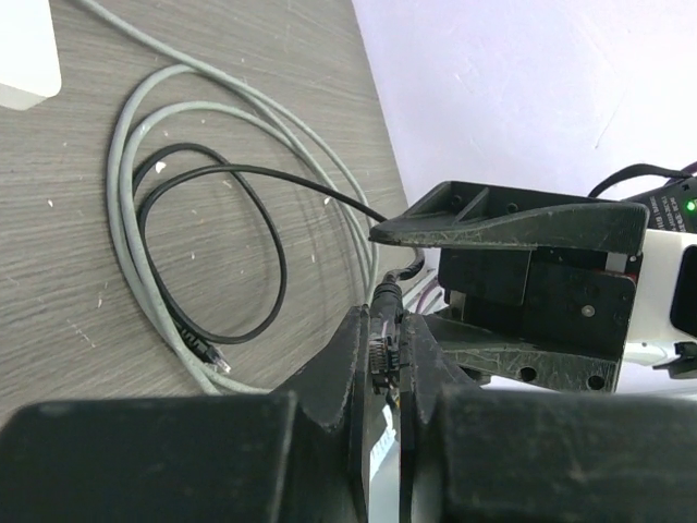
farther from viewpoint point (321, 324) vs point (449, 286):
Point (321, 324)
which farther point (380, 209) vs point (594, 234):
Point (380, 209)
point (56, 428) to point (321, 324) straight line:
0.427 m
